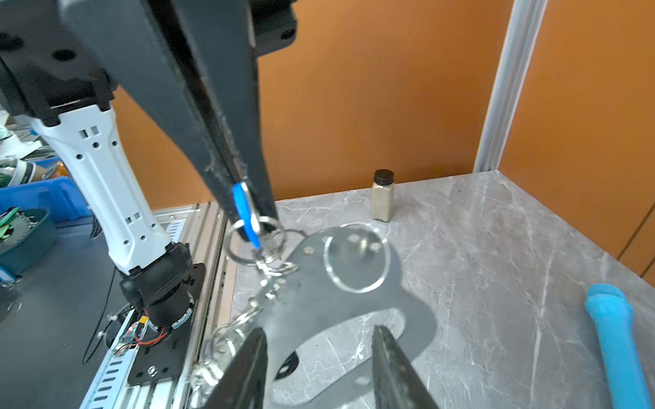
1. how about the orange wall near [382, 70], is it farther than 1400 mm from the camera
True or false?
false
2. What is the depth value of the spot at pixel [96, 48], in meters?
The spot at pixel [96, 48] appears at a camera distance of 0.068 m.
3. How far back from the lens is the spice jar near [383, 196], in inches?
Along the camera's viewing axis, the spice jar near [383, 196] is 23.9 in out.
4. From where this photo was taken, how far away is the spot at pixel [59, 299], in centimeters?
The spot at pixel [59, 299] is at a depth of 50.9 cm.
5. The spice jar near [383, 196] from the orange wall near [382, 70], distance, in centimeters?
The estimated distance from the orange wall near [382, 70] to the spice jar near [383, 196] is 27.1 cm.
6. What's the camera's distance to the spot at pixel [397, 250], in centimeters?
From where the picture was taken, the spot at pixel [397, 250] is about 57.4 cm away.
